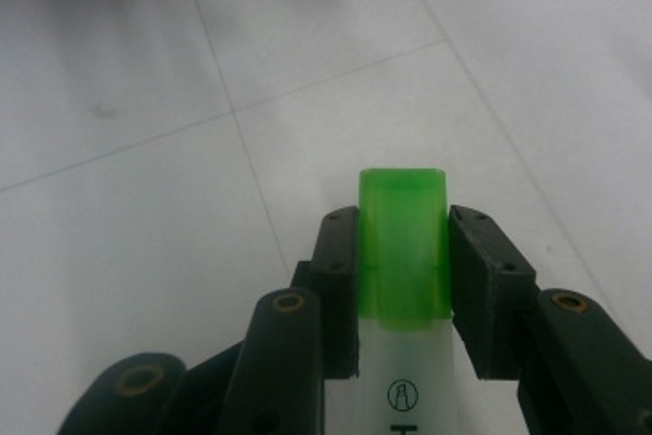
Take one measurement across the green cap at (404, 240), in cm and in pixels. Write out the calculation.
Actual size ≈ 3.5 cm
Edges: (404, 169), (404, 328)
Size in pixels = 328 - 169 = 159 px
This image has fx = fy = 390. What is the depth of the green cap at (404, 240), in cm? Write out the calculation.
Distance = focal length * actual size / size in pixels = 390 * 3.5 / 159 = 8.6 cm
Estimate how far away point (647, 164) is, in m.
0.143
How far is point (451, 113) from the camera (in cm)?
15.1
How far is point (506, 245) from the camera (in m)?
0.079
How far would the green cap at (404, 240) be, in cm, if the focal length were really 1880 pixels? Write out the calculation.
Distance = focal length * actual size / size in pixels = 1880 * 3.5 / 159 = 41.4 cm
